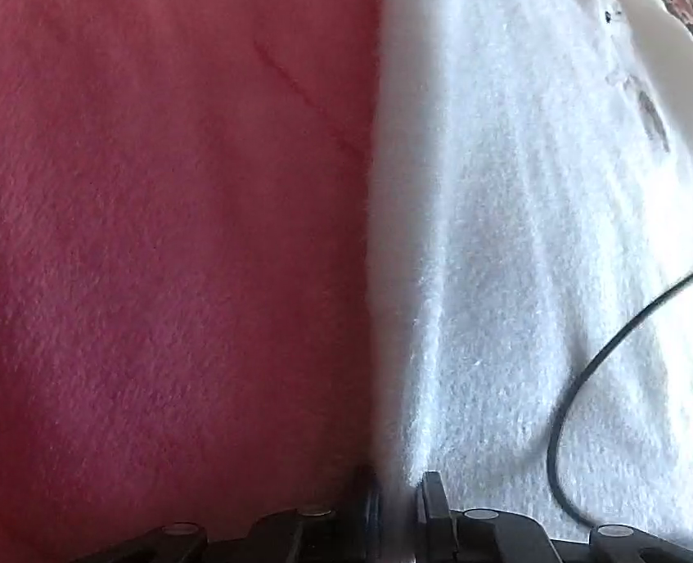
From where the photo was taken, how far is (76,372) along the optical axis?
8.9cm

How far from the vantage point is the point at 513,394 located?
17.1cm

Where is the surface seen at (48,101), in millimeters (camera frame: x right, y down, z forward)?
(-52, -32, 96)

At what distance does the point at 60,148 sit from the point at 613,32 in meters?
0.42

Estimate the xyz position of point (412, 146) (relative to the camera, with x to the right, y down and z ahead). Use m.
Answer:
(0.017, -0.035, 0.158)

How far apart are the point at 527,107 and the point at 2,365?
0.21m

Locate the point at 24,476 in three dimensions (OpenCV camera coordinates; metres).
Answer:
(-0.050, 0.028, 0.081)

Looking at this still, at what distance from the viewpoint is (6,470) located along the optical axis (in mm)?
80

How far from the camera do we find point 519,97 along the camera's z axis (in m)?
0.23

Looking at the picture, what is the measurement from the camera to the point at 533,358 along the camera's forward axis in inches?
7.26

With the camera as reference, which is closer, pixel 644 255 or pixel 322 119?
pixel 322 119

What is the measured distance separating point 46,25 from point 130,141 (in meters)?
0.03

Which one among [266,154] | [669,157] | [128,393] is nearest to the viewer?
[128,393]

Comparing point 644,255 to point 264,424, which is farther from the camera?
point 644,255

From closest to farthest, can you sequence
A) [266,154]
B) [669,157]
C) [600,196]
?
[266,154]
[600,196]
[669,157]

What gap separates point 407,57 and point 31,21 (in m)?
0.10

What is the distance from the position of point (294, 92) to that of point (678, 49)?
47.2 centimetres

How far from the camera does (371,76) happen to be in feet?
0.54

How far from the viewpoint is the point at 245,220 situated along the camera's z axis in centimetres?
12.1

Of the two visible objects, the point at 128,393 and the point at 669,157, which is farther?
the point at 669,157

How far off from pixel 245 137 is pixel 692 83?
484 millimetres

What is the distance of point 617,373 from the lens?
0.23 m

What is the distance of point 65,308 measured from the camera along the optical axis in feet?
0.29
